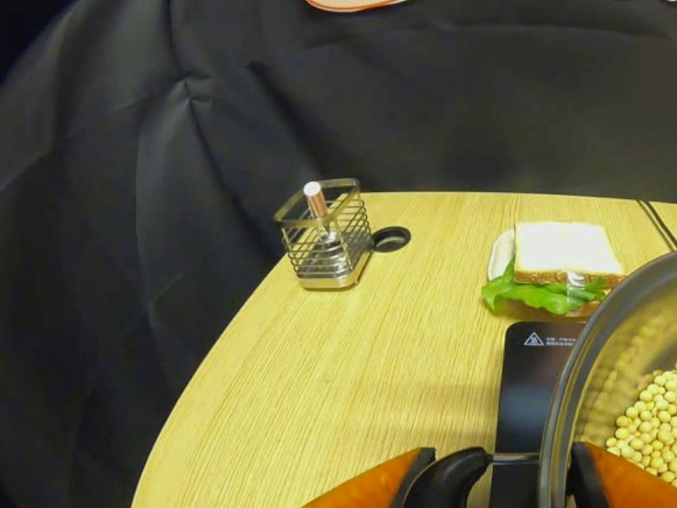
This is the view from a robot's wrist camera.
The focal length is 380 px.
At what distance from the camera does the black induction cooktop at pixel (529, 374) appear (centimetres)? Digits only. 21.9
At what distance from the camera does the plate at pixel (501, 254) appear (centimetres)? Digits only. 39.5
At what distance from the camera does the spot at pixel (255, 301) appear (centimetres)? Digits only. 46.6
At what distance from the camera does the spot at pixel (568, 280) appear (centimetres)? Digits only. 28.6
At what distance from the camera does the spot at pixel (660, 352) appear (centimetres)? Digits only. 13.3
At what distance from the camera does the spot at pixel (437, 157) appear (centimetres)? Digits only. 61.2
